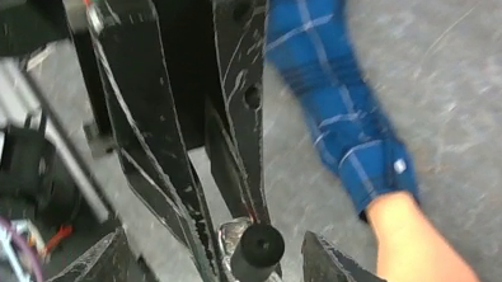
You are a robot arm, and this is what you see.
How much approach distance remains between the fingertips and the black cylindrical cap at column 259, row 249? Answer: 7 mm.
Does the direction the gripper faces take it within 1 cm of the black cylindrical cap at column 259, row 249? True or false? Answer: False.
